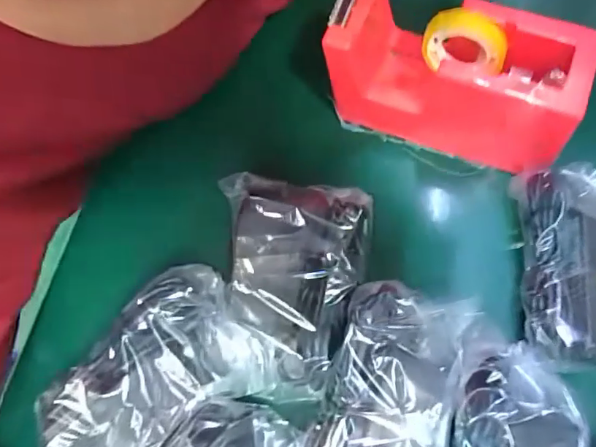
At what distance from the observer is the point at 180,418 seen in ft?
0.766

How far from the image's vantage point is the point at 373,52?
263 millimetres

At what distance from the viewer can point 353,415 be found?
0.214 meters

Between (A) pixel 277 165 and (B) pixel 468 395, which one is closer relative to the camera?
(B) pixel 468 395

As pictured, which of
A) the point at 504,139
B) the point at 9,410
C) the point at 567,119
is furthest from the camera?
the point at 9,410

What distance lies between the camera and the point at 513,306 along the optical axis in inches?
9.44

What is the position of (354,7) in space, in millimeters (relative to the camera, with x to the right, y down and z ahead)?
(27, -104, 223)

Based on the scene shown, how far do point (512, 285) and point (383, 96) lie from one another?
0.126m

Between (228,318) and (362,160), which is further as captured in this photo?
(362,160)

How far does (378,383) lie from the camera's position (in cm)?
21.4

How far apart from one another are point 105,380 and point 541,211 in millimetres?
218

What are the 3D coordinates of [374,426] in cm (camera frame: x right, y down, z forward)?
(3.4, 9.0, 21.2)

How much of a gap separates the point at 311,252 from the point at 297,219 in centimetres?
1.9

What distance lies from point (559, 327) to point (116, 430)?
205 mm

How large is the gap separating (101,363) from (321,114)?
178 millimetres

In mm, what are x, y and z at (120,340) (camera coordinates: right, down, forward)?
(-79, 53, 242)

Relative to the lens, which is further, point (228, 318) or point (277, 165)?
point (277, 165)

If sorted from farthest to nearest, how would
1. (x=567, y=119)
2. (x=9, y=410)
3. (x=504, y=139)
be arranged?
(x=9, y=410)
(x=504, y=139)
(x=567, y=119)

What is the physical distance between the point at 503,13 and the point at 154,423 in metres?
0.247

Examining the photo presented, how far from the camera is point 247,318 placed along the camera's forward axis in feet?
0.802

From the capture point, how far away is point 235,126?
0.299m

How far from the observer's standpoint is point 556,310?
20.0 cm

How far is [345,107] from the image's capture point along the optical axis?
280mm
